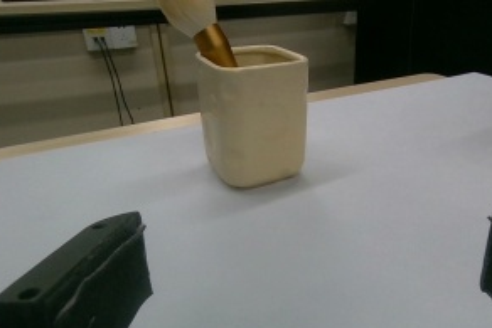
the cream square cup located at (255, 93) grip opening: 3.7 in
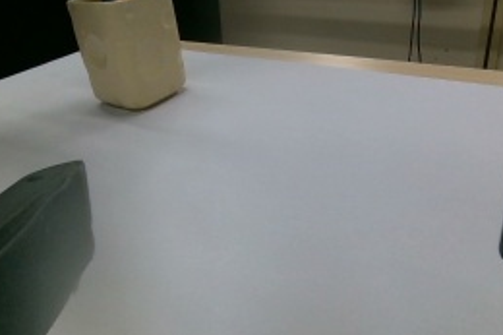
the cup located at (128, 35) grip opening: 3.8 in
